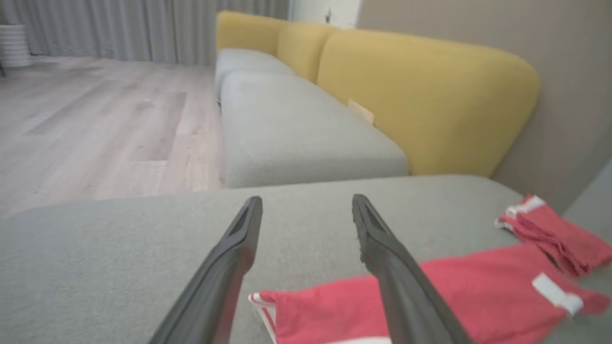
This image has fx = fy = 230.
Is there a yellow backrest in this image?

Yes

